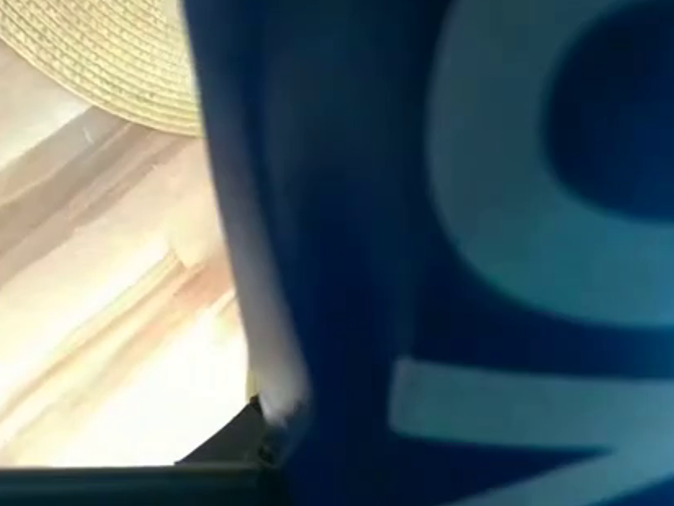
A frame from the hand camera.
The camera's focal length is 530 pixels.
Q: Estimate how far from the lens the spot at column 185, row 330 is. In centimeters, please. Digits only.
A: 38.8
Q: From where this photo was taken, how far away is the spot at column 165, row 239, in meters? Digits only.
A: 0.357
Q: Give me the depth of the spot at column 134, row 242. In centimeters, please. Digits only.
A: 33.9
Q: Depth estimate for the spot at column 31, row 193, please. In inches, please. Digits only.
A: 11.2
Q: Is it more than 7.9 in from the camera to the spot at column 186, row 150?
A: yes
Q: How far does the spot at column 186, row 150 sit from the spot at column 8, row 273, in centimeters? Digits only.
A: 13.0
